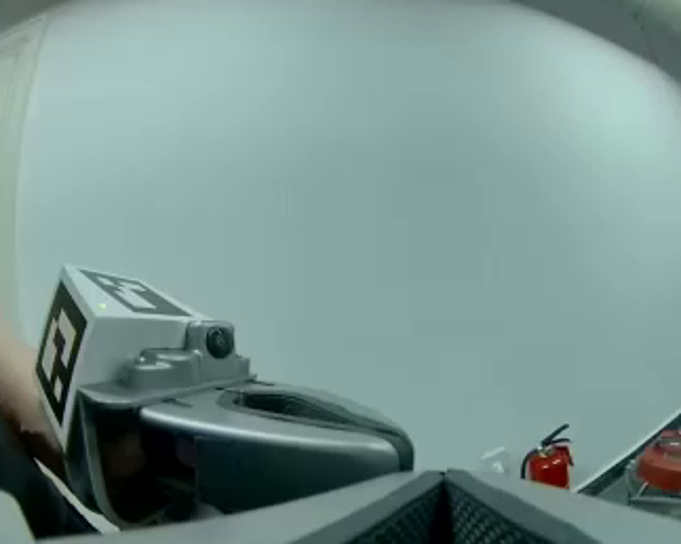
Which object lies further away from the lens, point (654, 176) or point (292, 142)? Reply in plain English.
Probably point (654, 176).

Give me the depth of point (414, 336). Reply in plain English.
Around 858 mm.

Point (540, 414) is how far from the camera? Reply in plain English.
Close to 859 mm.

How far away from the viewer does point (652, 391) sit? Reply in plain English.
The camera is 923 mm from point (652, 391).

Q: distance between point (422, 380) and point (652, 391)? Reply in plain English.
Straight line: 1203 mm.

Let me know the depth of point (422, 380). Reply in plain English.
Roughly 842 mm from the viewpoint.

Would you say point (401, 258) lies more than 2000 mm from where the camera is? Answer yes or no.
No.

